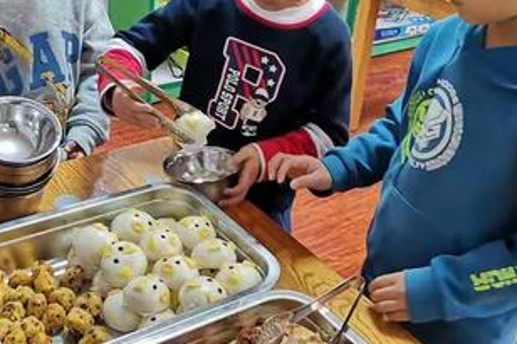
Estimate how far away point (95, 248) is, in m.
0.960
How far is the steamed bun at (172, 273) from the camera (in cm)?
92.4
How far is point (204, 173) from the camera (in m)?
1.132
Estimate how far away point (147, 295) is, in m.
0.874
